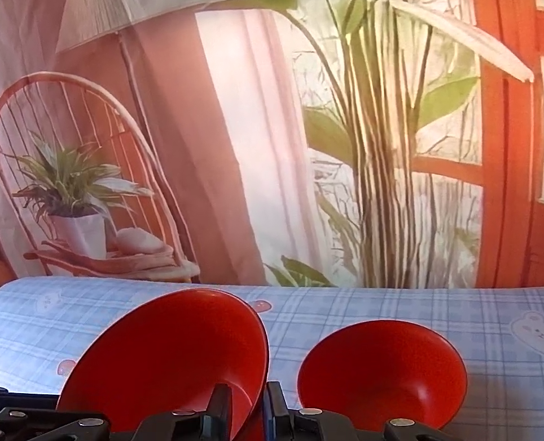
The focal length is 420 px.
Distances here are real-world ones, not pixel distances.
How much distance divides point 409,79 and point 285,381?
30.4cm

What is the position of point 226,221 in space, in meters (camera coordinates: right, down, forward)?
(-0.061, 0.001, 0.566)

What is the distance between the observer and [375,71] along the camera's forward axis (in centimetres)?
38.7

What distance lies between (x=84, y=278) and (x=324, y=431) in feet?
1.984

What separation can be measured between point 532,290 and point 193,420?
1.363ft

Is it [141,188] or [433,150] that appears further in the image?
[141,188]

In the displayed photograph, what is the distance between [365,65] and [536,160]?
0.627 ft

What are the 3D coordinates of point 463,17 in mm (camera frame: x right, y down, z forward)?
(175, -194, 327)

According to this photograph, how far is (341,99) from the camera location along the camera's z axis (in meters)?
0.420

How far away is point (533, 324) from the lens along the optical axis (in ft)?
1.097

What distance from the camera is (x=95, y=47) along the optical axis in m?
0.482

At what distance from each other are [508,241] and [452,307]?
0.330 feet

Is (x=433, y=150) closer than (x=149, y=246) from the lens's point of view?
Yes

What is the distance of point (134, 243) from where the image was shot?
0.647 metres

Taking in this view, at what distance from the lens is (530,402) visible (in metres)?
0.261

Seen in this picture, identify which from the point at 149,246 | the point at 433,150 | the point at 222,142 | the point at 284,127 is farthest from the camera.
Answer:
the point at 149,246

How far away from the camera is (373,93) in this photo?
399 mm

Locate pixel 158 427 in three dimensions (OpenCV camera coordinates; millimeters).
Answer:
(-24, 44, 80)

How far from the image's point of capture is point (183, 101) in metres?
0.488

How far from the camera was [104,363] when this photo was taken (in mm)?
187

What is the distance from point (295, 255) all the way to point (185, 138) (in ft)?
0.677

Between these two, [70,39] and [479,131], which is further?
[70,39]

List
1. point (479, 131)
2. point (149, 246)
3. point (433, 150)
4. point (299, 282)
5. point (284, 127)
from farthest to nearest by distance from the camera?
point (149, 246) > point (299, 282) > point (284, 127) > point (433, 150) > point (479, 131)
